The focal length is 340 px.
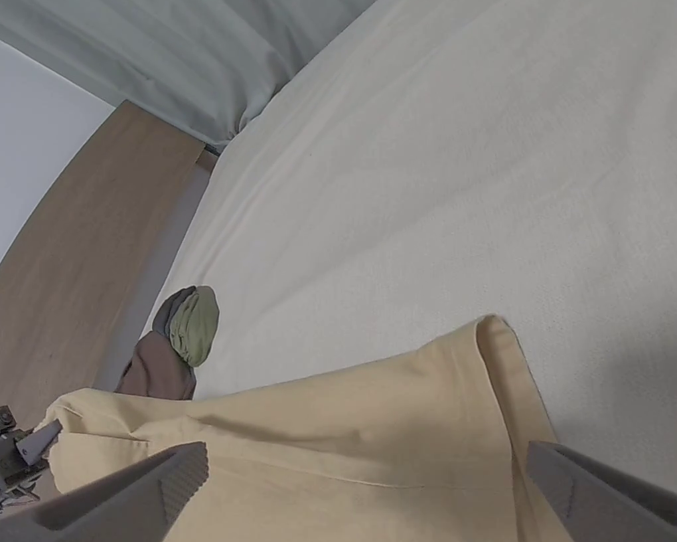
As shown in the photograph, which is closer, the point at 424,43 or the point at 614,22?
the point at 614,22

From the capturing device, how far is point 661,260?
0.11 metres

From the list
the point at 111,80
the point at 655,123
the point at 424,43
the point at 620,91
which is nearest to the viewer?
the point at 655,123

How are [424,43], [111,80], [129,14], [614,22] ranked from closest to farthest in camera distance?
1. [614,22]
2. [424,43]
3. [129,14]
4. [111,80]

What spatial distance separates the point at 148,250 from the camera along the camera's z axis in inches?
42.39

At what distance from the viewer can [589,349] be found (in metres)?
0.13

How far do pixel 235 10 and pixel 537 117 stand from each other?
3.646 feet

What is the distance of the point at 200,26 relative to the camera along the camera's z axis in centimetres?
97.9

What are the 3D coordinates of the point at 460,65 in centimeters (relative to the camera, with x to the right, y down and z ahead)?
(12.6, -21.7, 31.6)

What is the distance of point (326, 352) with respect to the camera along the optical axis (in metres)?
0.28

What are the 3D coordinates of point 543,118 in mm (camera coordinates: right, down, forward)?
(140, -106, 202)

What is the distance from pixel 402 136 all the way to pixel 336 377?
0.805 feet

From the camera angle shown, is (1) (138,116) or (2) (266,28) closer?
(2) (266,28)

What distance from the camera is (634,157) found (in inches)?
5.43

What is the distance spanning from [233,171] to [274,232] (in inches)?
23.17

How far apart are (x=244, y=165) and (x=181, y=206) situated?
19.54 inches

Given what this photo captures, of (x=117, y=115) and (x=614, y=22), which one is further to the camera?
(x=117, y=115)

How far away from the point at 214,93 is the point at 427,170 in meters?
1.22

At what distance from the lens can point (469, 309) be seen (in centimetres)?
18.7

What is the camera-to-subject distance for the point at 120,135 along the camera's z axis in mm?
1136

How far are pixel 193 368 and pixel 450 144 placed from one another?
0.48 meters

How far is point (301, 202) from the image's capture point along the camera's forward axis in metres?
0.46

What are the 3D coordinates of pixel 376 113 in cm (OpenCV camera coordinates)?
(4.6, -19.9, 41.1)
